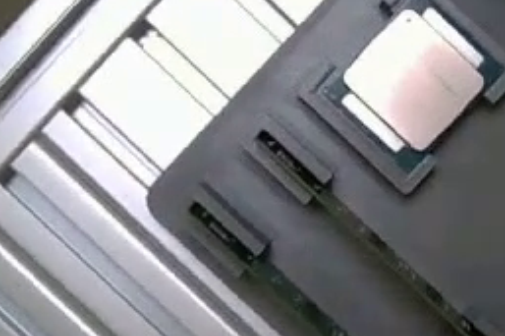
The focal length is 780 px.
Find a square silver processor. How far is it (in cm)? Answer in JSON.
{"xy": [409, 77], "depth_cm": 28.7}
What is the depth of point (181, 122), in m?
0.311
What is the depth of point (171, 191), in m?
0.306
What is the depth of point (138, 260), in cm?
31.4
